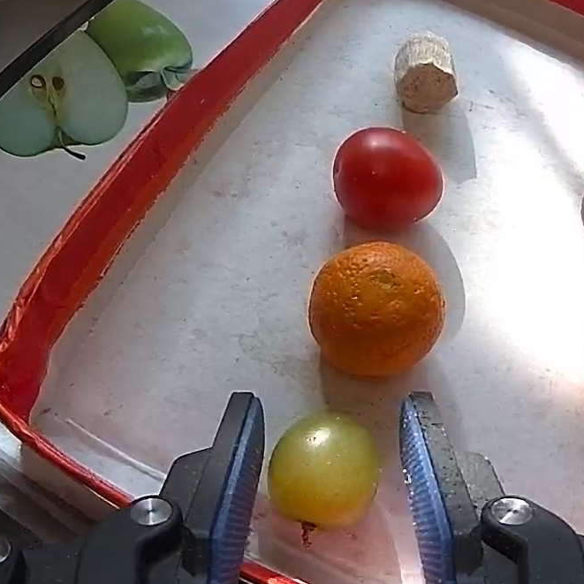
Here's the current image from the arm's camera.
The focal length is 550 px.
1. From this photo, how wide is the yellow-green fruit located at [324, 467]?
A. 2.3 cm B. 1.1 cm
A
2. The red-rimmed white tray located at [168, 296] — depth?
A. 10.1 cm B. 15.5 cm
B
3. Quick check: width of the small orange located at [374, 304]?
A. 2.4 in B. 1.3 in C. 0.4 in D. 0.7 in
B
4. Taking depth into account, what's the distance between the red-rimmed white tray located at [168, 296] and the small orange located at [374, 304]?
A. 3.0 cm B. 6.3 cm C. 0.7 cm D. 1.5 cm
B
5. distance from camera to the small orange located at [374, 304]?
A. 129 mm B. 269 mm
A
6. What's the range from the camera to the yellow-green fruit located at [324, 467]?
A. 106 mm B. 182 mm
A
